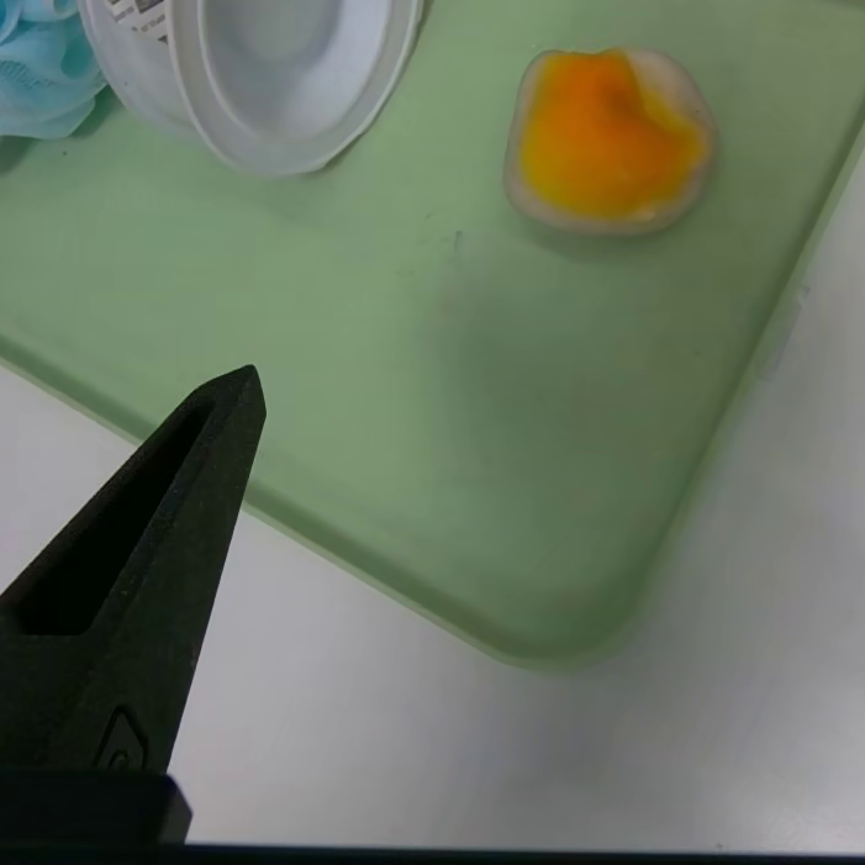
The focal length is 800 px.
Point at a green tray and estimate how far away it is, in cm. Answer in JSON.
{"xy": [500, 360], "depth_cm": 26.3}
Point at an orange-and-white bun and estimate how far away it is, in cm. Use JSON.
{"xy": [616, 128], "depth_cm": 22.0}
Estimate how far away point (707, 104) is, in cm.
25.4
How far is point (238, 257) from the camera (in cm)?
29.9
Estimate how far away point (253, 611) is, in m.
0.28
